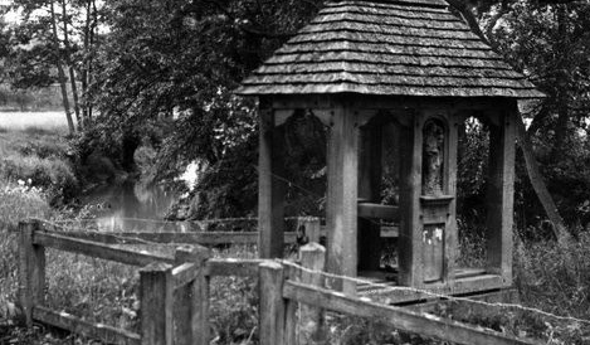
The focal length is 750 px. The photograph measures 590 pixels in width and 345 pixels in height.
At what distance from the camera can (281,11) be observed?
13.8m

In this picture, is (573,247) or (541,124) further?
(541,124)

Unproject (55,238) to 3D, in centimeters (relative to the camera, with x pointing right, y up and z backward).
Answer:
(-231, -64, -724)

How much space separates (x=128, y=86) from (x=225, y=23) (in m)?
2.75

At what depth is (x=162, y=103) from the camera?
566 inches

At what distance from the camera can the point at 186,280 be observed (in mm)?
5678

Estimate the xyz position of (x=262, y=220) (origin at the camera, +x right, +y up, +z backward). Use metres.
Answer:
(-0.36, -0.54, -8.31)

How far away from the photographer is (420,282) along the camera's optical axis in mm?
7690

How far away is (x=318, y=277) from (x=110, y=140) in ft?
42.4

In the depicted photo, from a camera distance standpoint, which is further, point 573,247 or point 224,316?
point 573,247

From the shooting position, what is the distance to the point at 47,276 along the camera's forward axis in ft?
27.3

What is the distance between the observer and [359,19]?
7.85 m

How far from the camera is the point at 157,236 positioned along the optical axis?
335 inches

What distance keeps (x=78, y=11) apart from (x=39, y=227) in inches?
974

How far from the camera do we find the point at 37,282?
7.45 m

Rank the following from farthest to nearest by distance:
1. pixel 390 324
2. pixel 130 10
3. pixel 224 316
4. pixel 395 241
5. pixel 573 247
pixel 130 10 > pixel 395 241 > pixel 573 247 > pixel 224 316 > pixel 390 324

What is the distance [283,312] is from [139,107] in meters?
10.4

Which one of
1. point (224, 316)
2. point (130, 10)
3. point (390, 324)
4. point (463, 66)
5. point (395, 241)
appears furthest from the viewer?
point (130, 10)

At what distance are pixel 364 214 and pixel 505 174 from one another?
1.61 m

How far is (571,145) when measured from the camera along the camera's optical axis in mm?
14949

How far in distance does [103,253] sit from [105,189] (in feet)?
71.8

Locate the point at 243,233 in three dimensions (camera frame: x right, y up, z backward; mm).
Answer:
(-592, -700, -8611)
